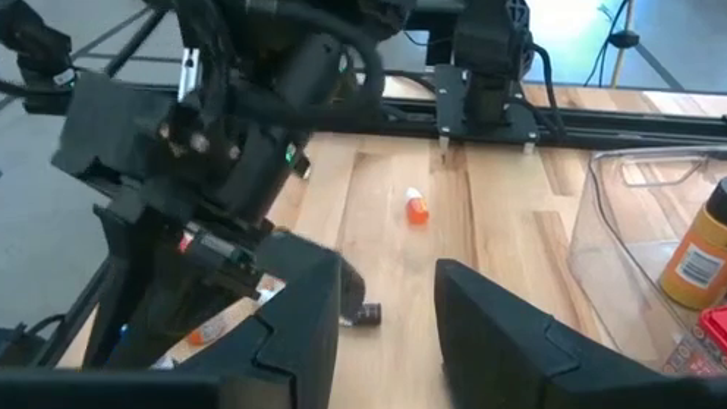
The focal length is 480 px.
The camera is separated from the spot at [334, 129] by 62.7 cm.
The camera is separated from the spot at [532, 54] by 55.5 cm.
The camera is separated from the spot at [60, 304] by 137.5 cm.
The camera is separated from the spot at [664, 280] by 42.7 cm.
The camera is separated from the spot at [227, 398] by 3.9 cm.
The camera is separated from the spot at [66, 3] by 350.0 cm.
